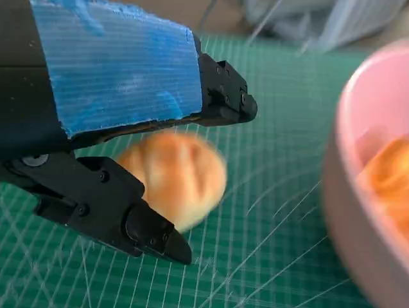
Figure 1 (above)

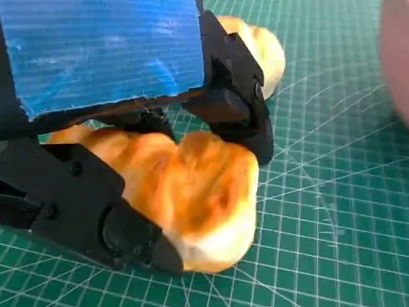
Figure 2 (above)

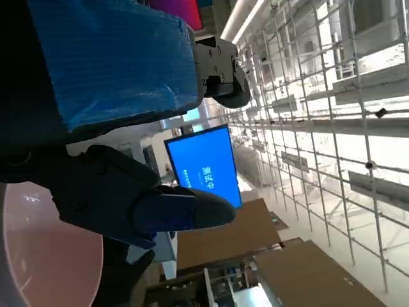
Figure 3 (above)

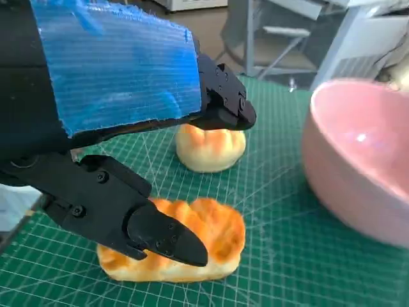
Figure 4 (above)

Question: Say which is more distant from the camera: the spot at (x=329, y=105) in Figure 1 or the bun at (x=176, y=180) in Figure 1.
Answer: spot at (x=329, y=105) in Figure 1

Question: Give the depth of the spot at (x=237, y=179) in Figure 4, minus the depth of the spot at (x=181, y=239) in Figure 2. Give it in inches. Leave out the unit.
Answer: 6.2

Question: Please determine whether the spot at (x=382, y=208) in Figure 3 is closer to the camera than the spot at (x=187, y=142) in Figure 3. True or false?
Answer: false

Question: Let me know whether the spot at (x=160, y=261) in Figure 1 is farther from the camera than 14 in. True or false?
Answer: false

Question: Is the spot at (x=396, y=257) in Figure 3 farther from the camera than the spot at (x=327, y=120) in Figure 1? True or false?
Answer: true

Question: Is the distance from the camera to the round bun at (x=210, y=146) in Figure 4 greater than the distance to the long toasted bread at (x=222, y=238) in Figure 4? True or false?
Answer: true

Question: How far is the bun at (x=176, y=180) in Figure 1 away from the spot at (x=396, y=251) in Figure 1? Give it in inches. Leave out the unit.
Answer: 4.0

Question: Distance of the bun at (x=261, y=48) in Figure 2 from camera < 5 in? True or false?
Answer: false

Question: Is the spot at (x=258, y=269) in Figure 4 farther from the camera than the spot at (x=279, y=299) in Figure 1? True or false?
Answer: true

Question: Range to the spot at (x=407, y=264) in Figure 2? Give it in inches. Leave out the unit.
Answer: 6.1

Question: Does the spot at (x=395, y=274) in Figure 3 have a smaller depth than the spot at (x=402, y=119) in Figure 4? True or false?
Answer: false

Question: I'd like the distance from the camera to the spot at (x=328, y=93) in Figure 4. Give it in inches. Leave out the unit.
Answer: 10.9

